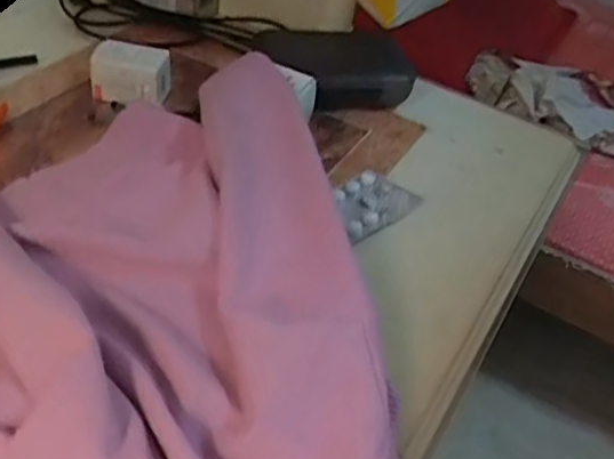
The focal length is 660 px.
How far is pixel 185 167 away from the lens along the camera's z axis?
502 mm

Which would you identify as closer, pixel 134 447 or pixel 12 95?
pixel 134 447

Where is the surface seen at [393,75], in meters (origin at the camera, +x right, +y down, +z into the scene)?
(0.087, -0.154, 0.663)

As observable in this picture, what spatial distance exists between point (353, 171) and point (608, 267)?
2.298 feet

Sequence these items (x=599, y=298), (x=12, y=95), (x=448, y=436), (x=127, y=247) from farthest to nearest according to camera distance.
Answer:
1. (x=448, y=436)
2. (x=599, y=298)
3. (x=12, y=95)
4. (x=127, y=247)

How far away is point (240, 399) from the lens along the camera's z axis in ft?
1.24

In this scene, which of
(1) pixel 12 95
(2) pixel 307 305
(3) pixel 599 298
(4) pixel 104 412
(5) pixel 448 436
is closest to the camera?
(4) pixel 104 412

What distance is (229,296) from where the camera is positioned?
42.1 centimetres

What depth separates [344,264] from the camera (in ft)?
1.35

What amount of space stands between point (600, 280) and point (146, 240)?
2.873 feet

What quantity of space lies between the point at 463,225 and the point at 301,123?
157mm

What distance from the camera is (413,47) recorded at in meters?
1.26

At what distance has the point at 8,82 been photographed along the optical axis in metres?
0.62

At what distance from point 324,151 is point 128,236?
0.694 feet

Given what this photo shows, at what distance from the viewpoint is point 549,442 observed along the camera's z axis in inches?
48.42

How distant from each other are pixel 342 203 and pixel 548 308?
79.2 cm

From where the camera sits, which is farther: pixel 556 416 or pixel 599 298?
pixel 556 416

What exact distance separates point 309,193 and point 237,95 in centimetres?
12.4

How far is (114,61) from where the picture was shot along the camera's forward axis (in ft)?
1.93

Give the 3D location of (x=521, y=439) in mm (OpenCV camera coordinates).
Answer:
(401, 391, 1242)

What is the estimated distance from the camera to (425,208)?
1.822 feet

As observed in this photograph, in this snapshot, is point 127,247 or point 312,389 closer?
point 312,389

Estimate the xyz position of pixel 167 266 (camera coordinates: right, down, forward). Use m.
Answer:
(-0.093, 0.025, 0.442)
